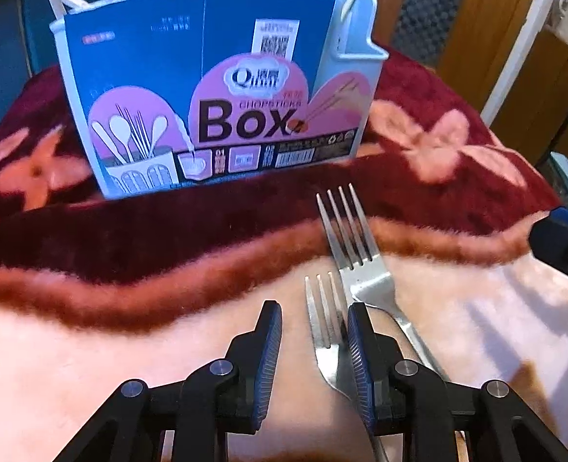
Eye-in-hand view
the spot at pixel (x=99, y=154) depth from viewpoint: 14.1cm
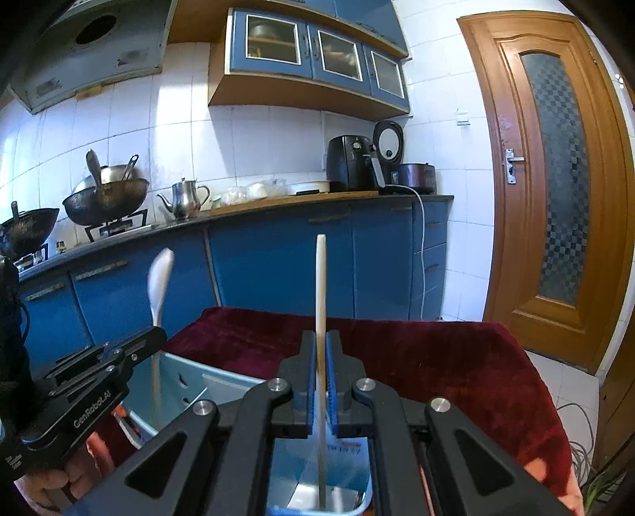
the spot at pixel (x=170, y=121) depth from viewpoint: 75.6cm
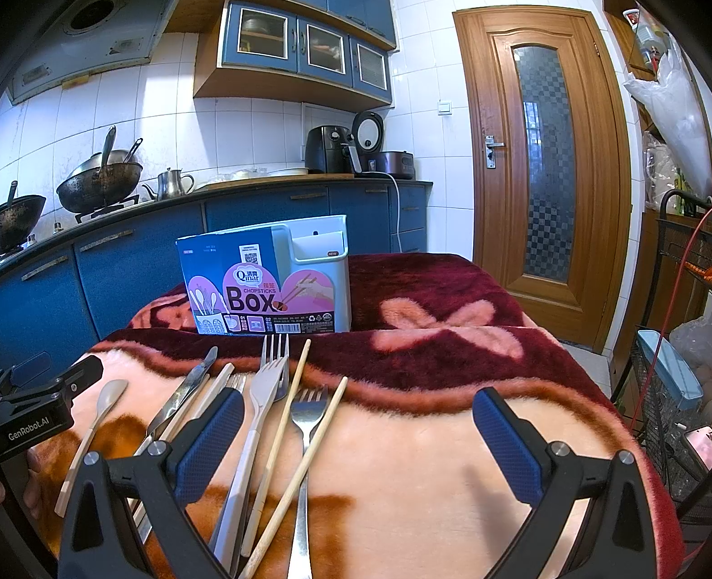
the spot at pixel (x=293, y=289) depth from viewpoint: 25.8cm
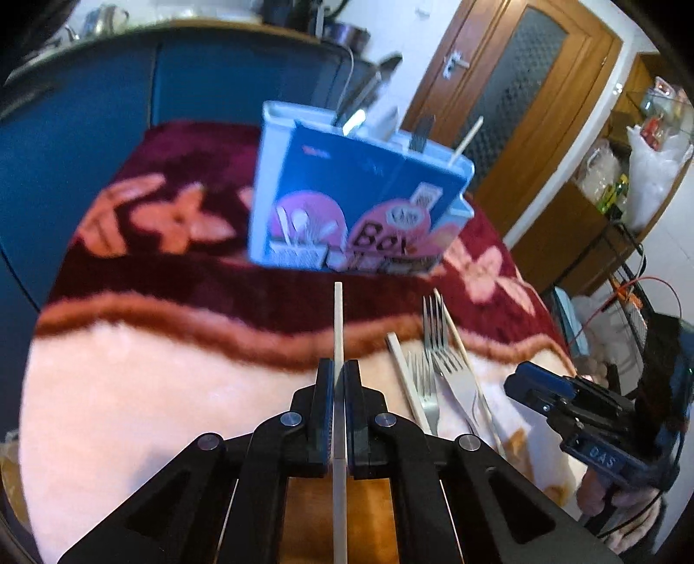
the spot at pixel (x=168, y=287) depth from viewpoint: 15.8cm
